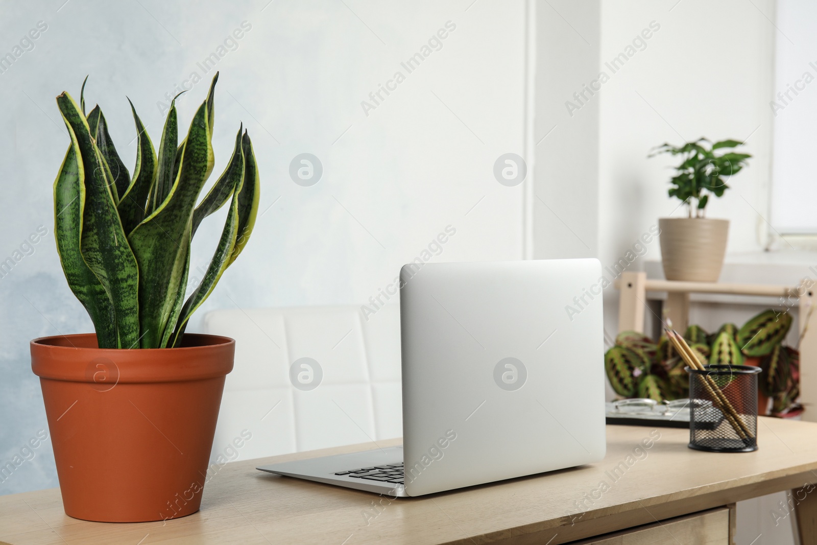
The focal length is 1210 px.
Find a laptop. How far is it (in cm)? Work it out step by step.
Location: (488, 379)
Edges: (348, 487), (600, 281)
Apparent span = √((600 − 348)² + (487 − 281)²) = 325 px
Real span ≈ 33.9 cm
Depth = focal length × real span ÷ apparent span = 1210 × 33.9 ÷ 325 = 126.2 cm
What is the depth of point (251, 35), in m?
2.047
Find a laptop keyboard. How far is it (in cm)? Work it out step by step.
Location: (378, 473)
Edges: (335, 473), (402, 473)
Apparent span = 402 − 335 = 67 px
Real span ≈ 7.2 cm
Depth = focal length × real span ÷ apparent span = 1210 × 7.2 ÷ 67 = 130.0 cm
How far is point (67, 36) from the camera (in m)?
1.793
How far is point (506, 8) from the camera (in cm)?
258.1
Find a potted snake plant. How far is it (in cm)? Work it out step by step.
Location: (139, 315)
Edges: (122, 521), (171, 103)
Apparent span = √((171 − 122)² + (521 − 103)²) = 421 px
Real span ≈ 39.5 cm
Depth = focal length × real span ÷ apparent span = 1210 × 39.5 ÷ 421 = 113.5 cm
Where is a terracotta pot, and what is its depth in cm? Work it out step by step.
Location: (130, 423)
Edges: (119, 521), (141, 350)
Apparent span = √((141 − 119)² + (521 − 350)²) = 172 px
Real span ≈ 16.1 cm
Depth = focal length × real span ÷ apparent span = 1210 × 16.1 ÷ 172 = 113.3 cm
